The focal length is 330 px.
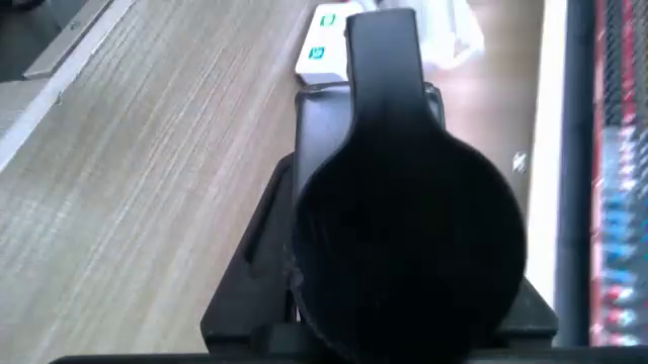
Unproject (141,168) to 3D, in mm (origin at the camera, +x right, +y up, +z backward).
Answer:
(-120, 8, -216)

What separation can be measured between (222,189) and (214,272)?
0.243 feet

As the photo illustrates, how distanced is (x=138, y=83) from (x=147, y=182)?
0.06 m

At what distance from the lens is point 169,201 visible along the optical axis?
238 millimetres

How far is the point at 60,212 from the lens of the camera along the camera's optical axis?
0.18 meters

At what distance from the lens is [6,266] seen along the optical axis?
0.551ft

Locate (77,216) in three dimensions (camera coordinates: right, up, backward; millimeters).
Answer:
(-143, -21, -190)

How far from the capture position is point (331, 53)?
0.33m

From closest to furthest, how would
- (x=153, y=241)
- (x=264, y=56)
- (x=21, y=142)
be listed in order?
(x=21, y=142), (x=153, y=241), (x=264, y=56)

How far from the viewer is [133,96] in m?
0.20

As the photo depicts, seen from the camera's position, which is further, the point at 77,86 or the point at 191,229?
the point at 191,229

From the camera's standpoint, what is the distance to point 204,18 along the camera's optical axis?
23.3cm

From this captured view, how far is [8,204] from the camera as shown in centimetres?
16.4

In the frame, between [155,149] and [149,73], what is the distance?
0.05m

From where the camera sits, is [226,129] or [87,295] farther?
[226,129]

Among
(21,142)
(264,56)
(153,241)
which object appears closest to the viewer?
(21,142)

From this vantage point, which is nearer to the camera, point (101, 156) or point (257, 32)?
point (101, 156)

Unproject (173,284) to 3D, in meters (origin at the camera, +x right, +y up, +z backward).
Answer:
(-0.116, -0.080, -0.255)

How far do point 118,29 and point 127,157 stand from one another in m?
0.07

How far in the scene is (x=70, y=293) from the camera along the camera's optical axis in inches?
7.67

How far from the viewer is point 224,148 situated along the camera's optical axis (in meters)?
0.27

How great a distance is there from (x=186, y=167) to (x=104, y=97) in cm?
7.2

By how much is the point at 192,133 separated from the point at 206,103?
0.03m
